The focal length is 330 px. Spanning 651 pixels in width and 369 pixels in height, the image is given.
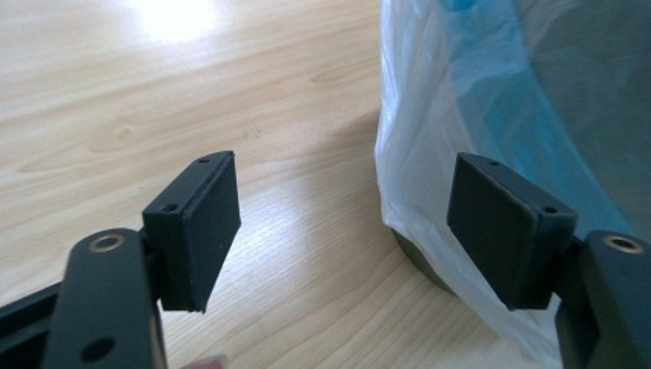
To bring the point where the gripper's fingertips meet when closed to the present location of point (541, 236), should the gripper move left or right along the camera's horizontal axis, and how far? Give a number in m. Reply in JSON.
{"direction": "right", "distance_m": 0.042}

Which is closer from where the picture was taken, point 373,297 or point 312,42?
point 373,297

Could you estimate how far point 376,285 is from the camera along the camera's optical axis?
0.229 m

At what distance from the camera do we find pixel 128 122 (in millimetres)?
240

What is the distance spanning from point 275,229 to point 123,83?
0.163m

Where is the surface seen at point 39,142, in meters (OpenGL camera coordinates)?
(-0.189, 0.028, -0.219)

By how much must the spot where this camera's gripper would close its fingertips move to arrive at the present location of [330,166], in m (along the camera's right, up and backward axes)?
(0.000, 0.009, -0.156)

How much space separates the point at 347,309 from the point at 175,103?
19.8 centimetres

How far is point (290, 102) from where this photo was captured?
0.284m

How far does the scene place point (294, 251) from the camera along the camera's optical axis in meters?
0.226

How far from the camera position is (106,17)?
0.279 metres

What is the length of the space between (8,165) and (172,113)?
103 mm

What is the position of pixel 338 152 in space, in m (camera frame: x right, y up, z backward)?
(0.011, 0.026, -0.272)

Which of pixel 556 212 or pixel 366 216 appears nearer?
pixel 556 212

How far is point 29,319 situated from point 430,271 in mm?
218

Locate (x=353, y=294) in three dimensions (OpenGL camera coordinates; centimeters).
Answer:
(1.9, -7.3, -22.3)

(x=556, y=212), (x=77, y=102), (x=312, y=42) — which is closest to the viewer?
(x=556, y=212)

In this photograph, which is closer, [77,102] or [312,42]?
[77,102]

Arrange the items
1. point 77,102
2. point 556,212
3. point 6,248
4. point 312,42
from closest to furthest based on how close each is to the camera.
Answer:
point 556,212 < point 6,248 < point 77,102 < point 312,42

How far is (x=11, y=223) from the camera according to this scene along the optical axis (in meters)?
0.194

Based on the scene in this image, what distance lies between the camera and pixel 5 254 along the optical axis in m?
0.186

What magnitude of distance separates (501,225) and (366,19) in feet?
1.108

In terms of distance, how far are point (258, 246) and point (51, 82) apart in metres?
0.194

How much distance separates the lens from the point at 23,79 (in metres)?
0.236

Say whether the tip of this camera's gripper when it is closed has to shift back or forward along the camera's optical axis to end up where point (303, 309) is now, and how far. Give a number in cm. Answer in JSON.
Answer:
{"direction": "forward", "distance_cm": 10.3}

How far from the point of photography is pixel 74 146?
0.731ft

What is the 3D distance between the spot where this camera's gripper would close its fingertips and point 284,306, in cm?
13.3
